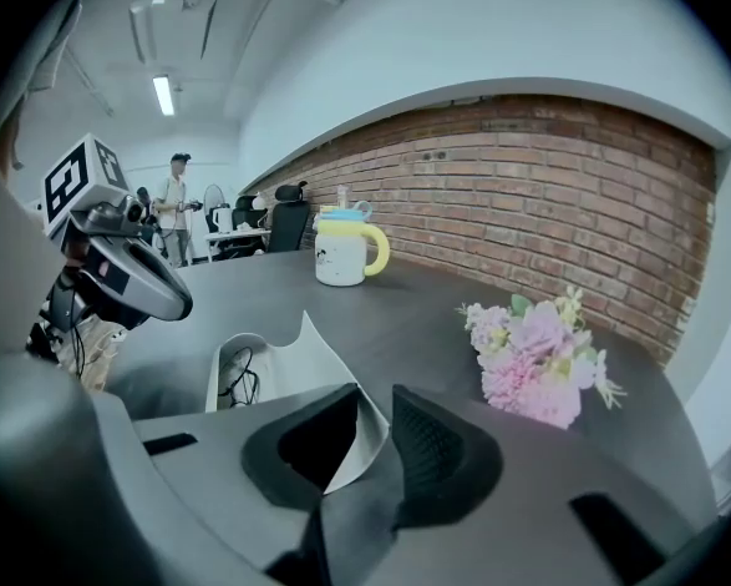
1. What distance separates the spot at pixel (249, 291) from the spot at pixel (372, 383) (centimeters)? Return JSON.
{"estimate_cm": 32.5}
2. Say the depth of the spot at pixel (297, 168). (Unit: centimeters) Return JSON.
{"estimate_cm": 150.5}
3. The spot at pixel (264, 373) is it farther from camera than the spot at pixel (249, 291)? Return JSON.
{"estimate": false}
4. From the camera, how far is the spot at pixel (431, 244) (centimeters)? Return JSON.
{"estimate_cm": 76.5}
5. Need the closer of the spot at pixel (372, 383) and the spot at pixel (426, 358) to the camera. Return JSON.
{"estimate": "spot at pixel (372, 383)"}
